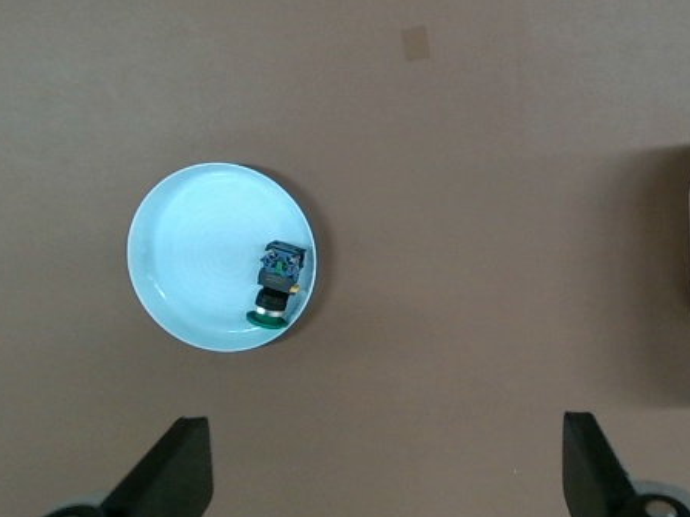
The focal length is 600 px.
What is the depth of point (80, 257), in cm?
59.8
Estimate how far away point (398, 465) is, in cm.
60.6
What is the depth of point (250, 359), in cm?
60.1
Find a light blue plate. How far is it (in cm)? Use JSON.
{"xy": [202, 228], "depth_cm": 58.6}
